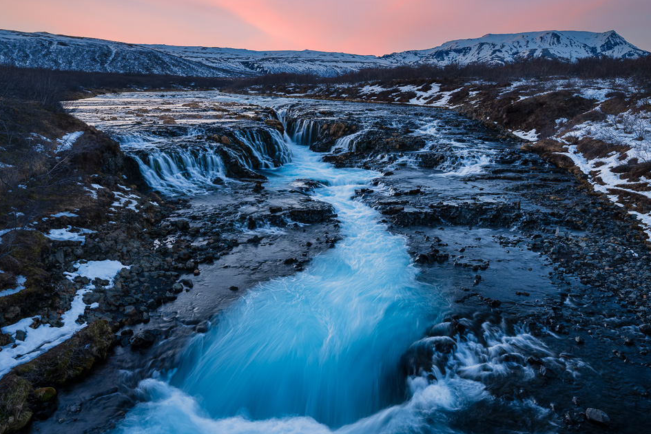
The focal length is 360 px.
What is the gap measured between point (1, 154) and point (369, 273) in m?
12.0

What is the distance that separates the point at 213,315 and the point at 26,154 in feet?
28.5

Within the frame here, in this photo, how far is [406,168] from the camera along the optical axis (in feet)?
66.8

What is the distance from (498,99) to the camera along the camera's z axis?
3693cm

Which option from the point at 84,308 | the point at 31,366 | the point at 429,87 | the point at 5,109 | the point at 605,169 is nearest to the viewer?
the point at 31,366

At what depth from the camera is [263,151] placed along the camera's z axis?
22.8 metres

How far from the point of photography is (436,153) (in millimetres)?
21568

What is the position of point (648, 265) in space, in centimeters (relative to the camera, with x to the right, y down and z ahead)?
(801, 119, 943)

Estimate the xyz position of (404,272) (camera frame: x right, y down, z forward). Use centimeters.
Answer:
(214, 150, 1005)

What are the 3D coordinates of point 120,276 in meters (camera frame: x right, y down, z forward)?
(-4.94, 1.43, 8.55)

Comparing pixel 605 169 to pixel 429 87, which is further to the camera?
pixel 429 87

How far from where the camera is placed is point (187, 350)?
722cm

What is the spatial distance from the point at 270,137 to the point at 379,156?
7.25 metres

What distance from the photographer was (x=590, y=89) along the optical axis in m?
32.4

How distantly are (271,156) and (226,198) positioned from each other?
8.47 metres

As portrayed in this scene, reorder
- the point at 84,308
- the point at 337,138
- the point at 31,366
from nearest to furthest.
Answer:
the point at 31,366 → the point at 84,308 → the point at 337,138

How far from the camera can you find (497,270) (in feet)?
32.1

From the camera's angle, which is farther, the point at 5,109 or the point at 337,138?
the point at 337,138

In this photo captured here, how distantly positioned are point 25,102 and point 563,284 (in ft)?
65.2

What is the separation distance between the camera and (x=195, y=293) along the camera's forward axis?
8768mm

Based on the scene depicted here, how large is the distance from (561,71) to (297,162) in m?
58.9

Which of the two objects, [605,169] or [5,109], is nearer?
[5,109]

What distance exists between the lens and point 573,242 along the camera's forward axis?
10992 millimetres
